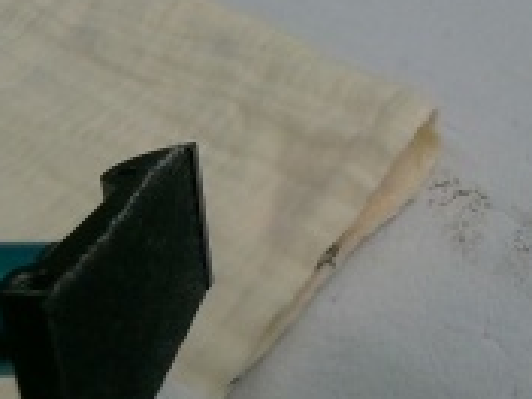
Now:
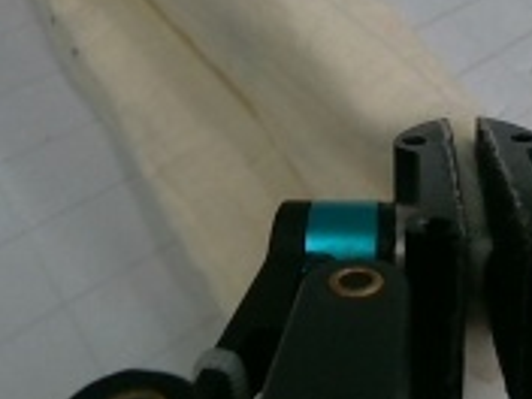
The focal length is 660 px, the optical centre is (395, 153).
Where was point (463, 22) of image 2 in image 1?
[235, 78]
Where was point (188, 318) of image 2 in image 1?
hidden
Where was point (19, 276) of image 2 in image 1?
out of view
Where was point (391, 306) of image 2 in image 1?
on the gripper
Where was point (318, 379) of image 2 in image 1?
on the gripper
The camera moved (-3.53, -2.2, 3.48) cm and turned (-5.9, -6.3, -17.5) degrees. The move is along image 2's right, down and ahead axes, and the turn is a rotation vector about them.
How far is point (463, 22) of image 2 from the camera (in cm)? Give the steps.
Match in image 1: (235, 78)
Lens distortion: small
With the camera's turn undone = (235, 78) rotated by (5.9, 6.3, 17.5) degrees = (347, -23)
Shift in x = 347 − 463 = -116 px
Pixels from centre = 347 − 395 = -48 px
Depth = (focal length × move right − pixels from centre × move ahead) / shift = (660 × (-3.53) − (-48) × 3.48) / (-116) = (-2329.8 − (-167.04)) / (-116) = -2162.76 / (-116) = 18.6 cm
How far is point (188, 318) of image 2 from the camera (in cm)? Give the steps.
Match in image 1: hidden, so can't triangulate
Estimated depth ≈ 12.8 cm
